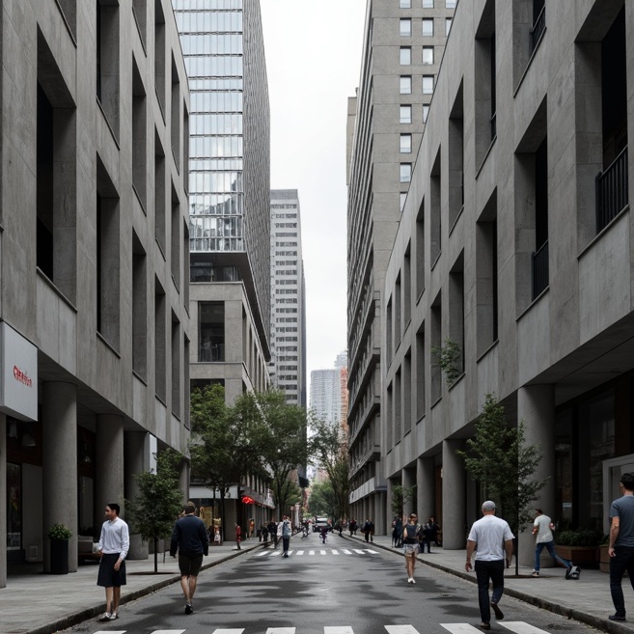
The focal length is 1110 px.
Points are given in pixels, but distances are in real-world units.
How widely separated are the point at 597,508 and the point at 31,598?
1809 cm

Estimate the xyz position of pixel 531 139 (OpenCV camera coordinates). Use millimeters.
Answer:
(5669, -4700, 29282)

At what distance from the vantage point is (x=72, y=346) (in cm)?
2809

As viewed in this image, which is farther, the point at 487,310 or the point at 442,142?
the point at 442,142

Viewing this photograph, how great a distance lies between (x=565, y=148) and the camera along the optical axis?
24638 millimetres

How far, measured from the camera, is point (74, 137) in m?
28.3

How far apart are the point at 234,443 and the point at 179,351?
42.8 ft

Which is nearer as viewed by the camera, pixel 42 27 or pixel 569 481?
pixel 42 27

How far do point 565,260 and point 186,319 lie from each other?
3550 centimetres

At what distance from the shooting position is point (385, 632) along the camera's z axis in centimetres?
1496

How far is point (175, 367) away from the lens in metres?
54.6

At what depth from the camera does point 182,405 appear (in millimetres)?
56771

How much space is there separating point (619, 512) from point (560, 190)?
1233 cm

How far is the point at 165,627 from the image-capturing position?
15965mm

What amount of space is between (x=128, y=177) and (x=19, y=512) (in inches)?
455

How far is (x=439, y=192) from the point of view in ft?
162

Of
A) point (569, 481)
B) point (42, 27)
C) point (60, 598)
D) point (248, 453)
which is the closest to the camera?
point (60, 598)

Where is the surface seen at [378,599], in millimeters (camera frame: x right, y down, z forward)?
(1171, 5367, 21520)

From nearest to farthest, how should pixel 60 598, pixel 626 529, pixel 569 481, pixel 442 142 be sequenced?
1. pixel 626 529
2. pixel 60 598
3. pixel 569 481
4. pixel 442 142

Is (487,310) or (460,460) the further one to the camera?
(460,460)

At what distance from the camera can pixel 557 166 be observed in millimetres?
25485

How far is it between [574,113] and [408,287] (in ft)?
126

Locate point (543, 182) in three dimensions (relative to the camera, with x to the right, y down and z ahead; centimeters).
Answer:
(694, -411, 3396)
